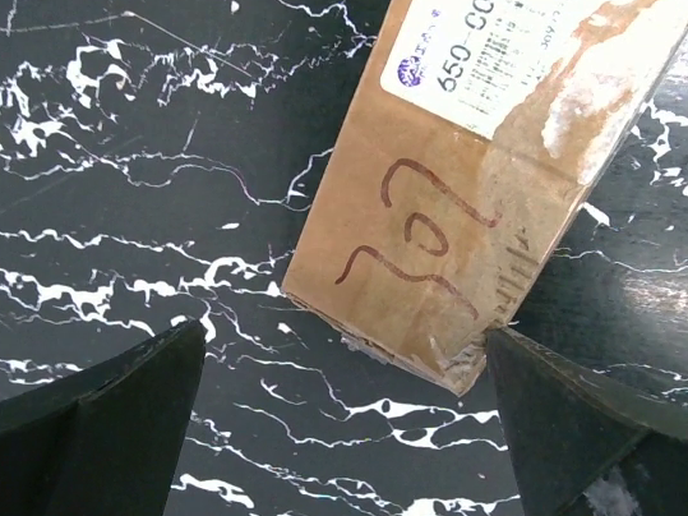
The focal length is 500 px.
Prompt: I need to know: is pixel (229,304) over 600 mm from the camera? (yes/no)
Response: no

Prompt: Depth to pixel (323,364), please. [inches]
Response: 10.2 in

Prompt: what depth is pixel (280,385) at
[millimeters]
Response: 271 mm

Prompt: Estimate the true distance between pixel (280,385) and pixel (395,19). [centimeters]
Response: 19.6 cm

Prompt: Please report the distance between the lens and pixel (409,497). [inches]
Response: 10.2 in

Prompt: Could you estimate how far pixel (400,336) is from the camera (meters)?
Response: 0.160 m

